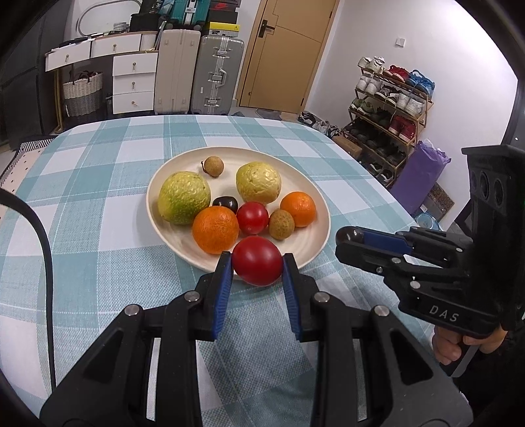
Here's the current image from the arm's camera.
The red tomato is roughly 3 centimetres across.
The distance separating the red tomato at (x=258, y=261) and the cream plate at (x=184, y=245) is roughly 9 centimetres.
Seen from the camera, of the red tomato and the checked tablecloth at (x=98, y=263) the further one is the checked tablecloth.
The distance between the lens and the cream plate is 17 centimetres.
